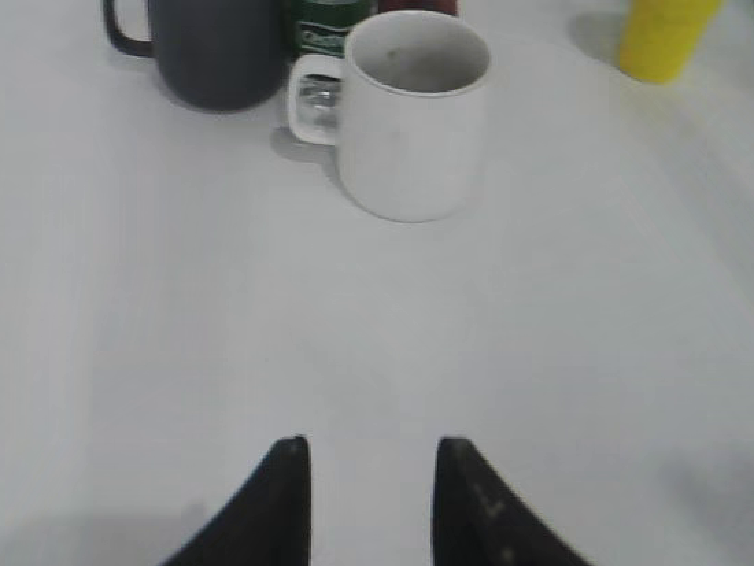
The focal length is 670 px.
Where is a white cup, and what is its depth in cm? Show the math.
Location: (413, 71)
Edges: (288, 107), (485, 121)
Size in the image = sqrt((485 - 288)**2 + (121 - 107)**2) = 197 px
True size ~ 11.4 cm
Distance = focal length * true size / size in the image = 670 * 11.4 / 197 = 38.8 cm
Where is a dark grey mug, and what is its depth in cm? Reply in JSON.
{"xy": [217, 51], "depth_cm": 42.2}
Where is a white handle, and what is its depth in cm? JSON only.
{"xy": [311, 65], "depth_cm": 37.5}
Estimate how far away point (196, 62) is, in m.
0.427
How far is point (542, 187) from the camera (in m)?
0.422
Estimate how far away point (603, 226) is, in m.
0.401
